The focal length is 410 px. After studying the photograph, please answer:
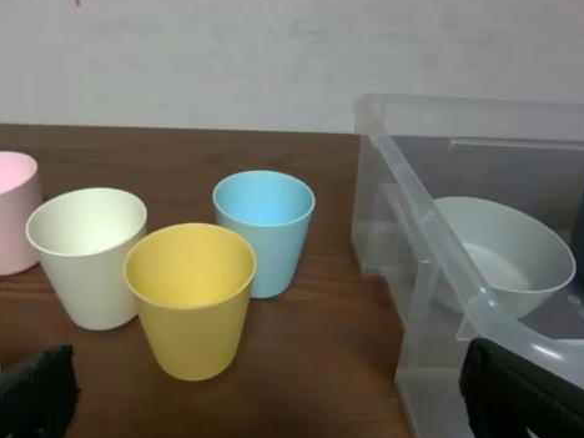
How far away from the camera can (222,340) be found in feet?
0.808

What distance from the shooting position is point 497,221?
37.2 centimetres

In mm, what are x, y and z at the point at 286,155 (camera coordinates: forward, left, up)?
(549, 9, 86)

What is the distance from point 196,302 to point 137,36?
395 millimetres

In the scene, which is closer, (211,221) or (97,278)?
(97,278)

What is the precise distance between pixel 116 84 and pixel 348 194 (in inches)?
13.88

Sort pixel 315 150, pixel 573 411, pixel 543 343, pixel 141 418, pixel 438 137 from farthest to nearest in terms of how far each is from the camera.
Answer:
pixel 315 150 > pixel 438 137 > pixel 141 418 > pixel 543 343 > pixel 573 411

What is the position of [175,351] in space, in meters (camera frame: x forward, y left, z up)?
(0.240, 0.071, -0.080)

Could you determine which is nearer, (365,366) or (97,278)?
(97,278)

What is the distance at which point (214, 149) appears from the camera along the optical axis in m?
0.545

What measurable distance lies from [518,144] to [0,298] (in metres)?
0.460

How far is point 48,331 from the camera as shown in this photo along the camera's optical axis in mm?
284

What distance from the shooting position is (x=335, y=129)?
615mm

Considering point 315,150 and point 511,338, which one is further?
point 315,150

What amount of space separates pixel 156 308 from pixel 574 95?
67.8 cm

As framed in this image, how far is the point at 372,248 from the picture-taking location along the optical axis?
0.363 metres

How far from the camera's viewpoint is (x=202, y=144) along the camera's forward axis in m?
0.557

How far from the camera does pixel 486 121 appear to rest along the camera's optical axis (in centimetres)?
36.5

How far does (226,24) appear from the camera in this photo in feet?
1.695

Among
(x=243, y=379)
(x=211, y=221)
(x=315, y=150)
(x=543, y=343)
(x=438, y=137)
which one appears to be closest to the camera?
(x=543, y=343)

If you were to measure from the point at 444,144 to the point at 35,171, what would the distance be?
0.345 m

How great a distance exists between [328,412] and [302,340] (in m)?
0.057

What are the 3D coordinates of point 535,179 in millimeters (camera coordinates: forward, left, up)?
(402, -232, 38)
